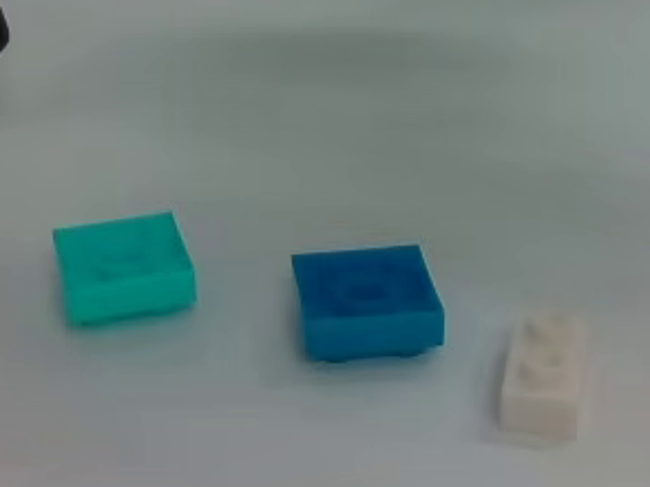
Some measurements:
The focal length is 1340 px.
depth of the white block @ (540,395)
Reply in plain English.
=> From the viewpoint of this photo, the white block @ (540,395) is 27.8 centimetres away.
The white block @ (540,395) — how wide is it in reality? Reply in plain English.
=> The true width of the white block @ (540,395) is 1.5 centimetres.
